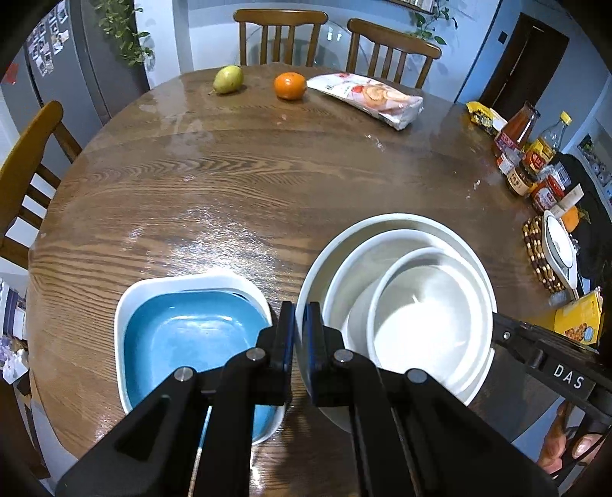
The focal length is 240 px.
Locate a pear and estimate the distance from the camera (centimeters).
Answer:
(228, 79), 34.1 centimeters

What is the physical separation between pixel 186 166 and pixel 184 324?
0.699 ft

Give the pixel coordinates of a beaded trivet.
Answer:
[539, 249]

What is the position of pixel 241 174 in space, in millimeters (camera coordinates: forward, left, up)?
(277, 83, 96)

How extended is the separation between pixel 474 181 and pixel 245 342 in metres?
0.448

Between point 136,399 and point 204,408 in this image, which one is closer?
point 204,408

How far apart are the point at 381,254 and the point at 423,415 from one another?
9.4 centimetres

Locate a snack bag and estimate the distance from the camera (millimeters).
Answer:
[367, 98], 344 millimeters

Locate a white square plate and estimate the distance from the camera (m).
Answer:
[126, 306], 0.161 m

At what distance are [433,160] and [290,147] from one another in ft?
0.806

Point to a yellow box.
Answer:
[580,321]

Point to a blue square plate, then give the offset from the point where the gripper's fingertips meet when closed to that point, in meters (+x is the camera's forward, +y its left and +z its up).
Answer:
(191,337), offset (0.044, 0.099, -0.040)

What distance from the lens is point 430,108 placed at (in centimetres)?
46.3

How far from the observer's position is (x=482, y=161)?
38.8 cm

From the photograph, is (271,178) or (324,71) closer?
(271,178)

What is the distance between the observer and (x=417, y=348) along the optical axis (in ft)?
0.407

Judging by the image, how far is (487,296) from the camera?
4.21 inches

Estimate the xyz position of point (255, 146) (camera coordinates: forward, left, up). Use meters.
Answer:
(0.303, 0.073, 0.146)

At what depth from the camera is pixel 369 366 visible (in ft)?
0.234

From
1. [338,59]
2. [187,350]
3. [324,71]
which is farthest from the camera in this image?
[338,59]

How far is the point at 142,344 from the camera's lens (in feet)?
0.505

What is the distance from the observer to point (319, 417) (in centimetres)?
16.6

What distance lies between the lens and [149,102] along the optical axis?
362 mm
